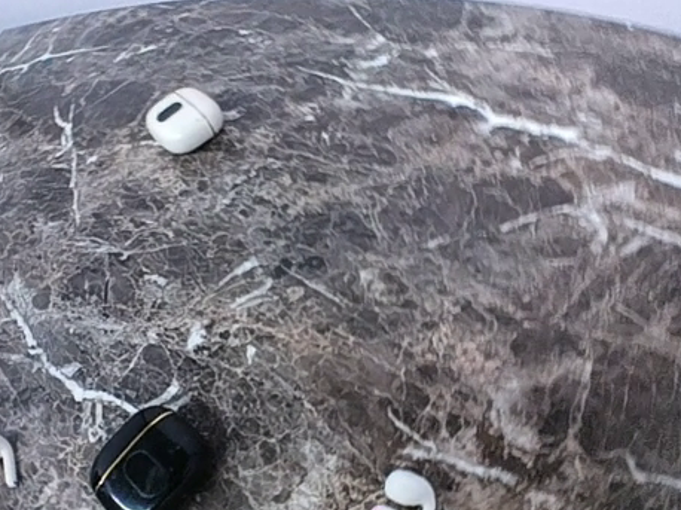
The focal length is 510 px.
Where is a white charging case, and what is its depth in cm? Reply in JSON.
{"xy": [185, 119], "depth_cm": 30.6}
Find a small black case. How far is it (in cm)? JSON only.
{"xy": [155, 461], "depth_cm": 19.5}
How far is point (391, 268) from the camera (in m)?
0.239
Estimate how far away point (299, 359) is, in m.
0.227
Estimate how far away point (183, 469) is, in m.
0.194
